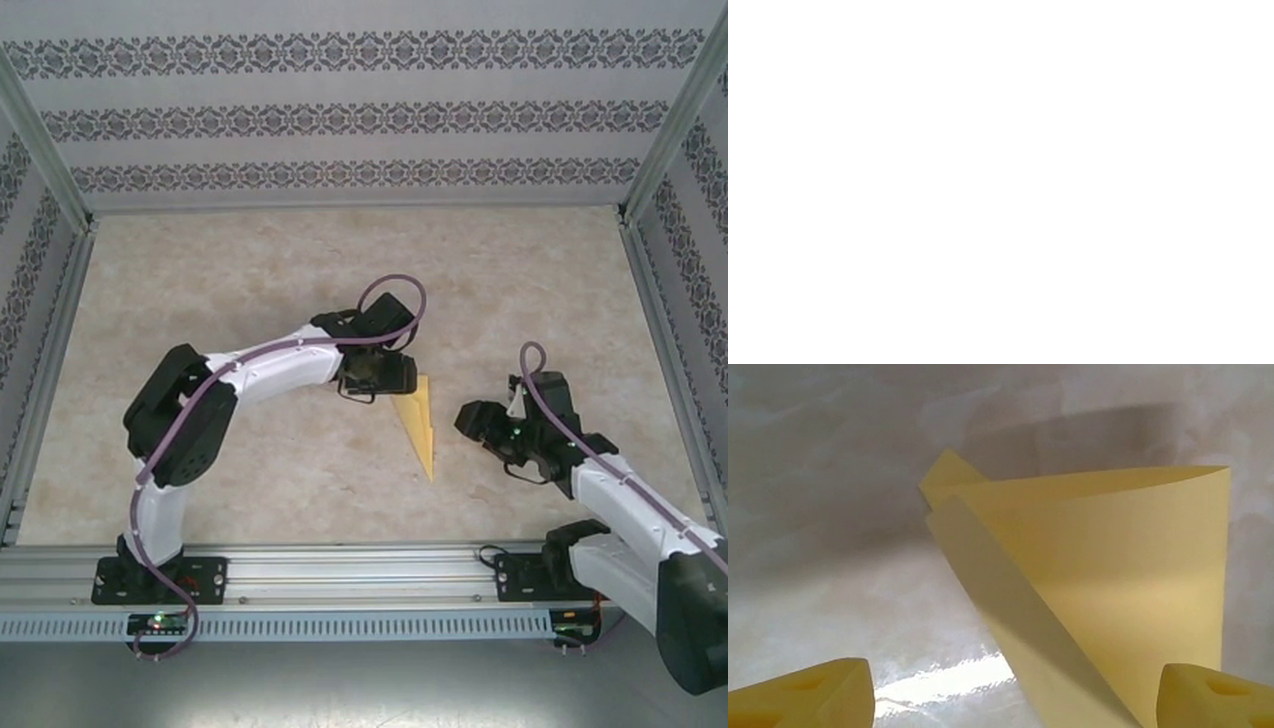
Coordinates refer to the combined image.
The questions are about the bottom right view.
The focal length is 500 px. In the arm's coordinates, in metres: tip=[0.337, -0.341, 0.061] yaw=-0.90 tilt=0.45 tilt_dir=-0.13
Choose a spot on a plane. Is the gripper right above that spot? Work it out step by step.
Plane: pixel (1123, 577)
Spot straight below the gripper: (962, 607)
Offset right in the image ≈ 0.035 m
Offset up in the image ≈ 0.012 m
Image right, in the arm's axes = (cos(yaw), sin(yaw)) = (cos(-0.90), sin(-0.90)) = (0.622, -0.783)
Image up, in the arm's axes = (-sin(yaw), cos(yaw)) = (0.783, 0.622)
Move = offset right × image right + offset up × image up = 0.035 × (0.622, -0.783) + 0.012 × (0.783, 0.622) = (0.031, -0.020) m
New position = tip + move = (0.337, -0.341) + (0.031, -0.020) = (0.368, -0.361) m
Length of the move = √(0.031² + (-0.020)²) = 0.037 m
Lined up (within 0.02 m)? 0.037 ≥ 0.02, so no
